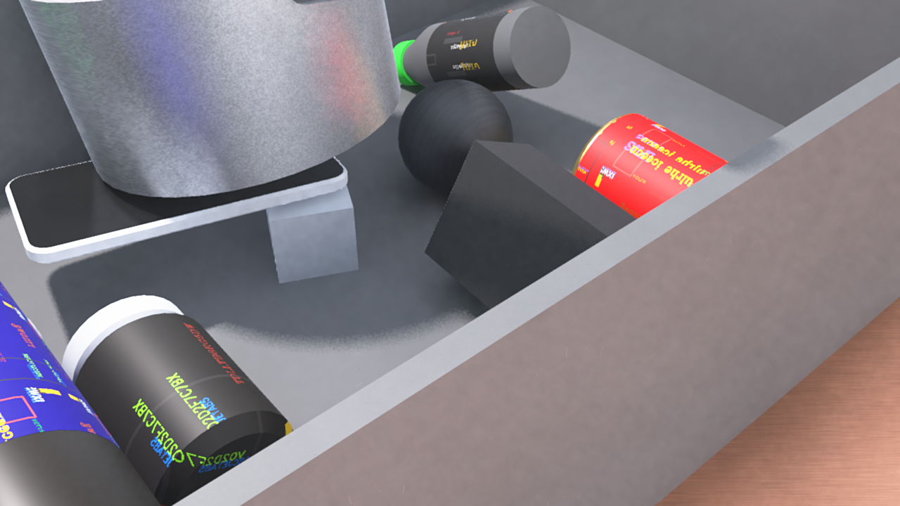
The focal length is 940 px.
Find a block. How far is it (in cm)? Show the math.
Location: (313, 237)
Opposite edges: (271, 241), (354, 226)
Span in pixels = sqrt((354 - 271)^2 + (241 - 226)^2) = 84 px
True span ≈ 4.3 cm
Depth = focal length * true span / span in pixels = 940 * 4.3 / 84 = 48.1 cm
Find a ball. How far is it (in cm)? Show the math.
Location: (448, 130)
Opposite edges: (406, 166), (493, 94)
Span in pixels = sqrt((493 - 406)^2 + (166 - 94)^2) = 113 px
True span ≈ 6.3 cm
Depth = focal length * true span / span in pixels = 940 * 6.3 / 113 = 52.4 cm
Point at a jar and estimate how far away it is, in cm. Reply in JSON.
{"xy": [169, 396], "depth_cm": 36.1}
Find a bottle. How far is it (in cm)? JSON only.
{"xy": [489, 50], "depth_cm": 53.8}
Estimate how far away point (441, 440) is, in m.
0.25
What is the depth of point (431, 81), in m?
0.60
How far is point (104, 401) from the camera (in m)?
0.37
